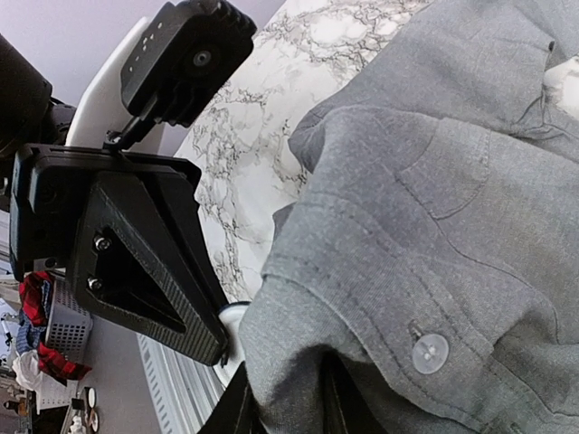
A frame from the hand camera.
the spot at (39, 289) behind the spot at (434, 391) (depth) (inches) = 16
the spot at (56, 52) behind the spot at (179, 332) (depth) (inches) = 11
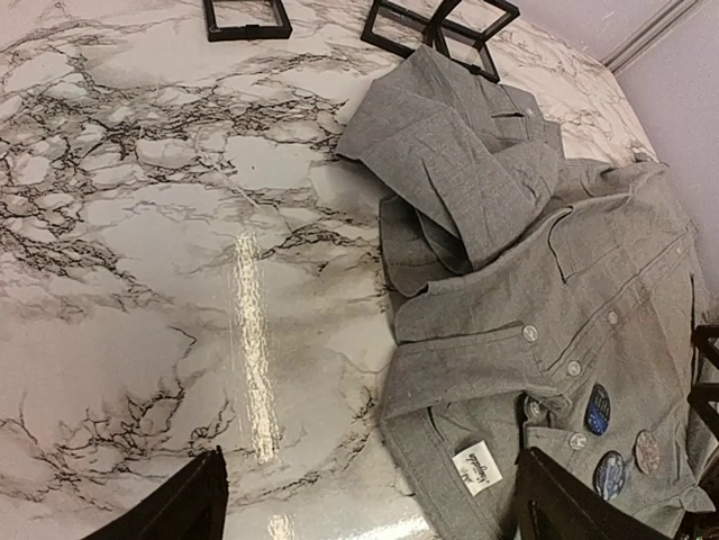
the spot at (321, 198) behind the spot at (194, 374) (depth) (inches) = 2
the spot at (318, 69) behind the spot at (80, 344) (depth) (inches) = 5
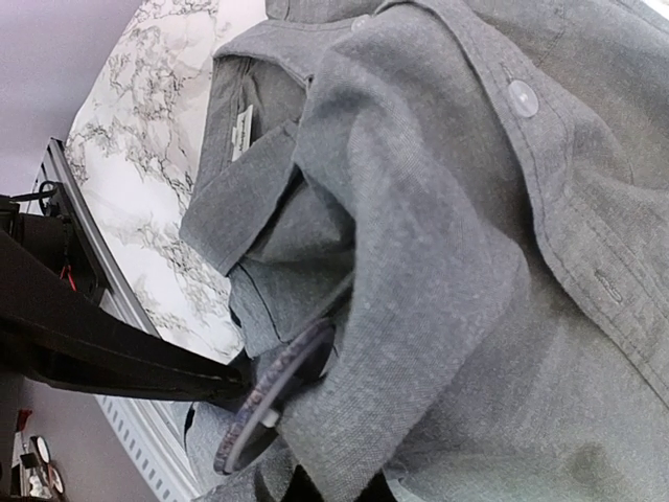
the spot at (138, 190) behind the spot at (326, 406) (depth) (inches) = 8
the spot at (129, 49) behind the spot at (67, 369) (depth) (inches) = 9
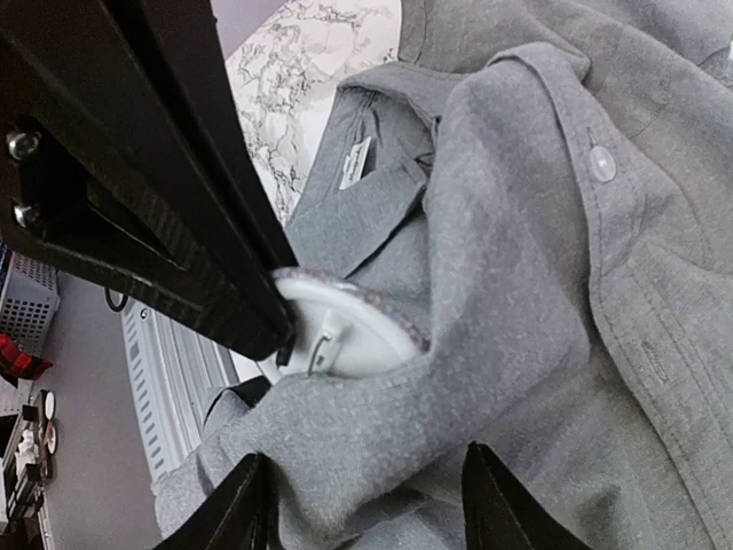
the spot at (146, 405) behind the spot at (660, 218) (depth) (inches) = 7
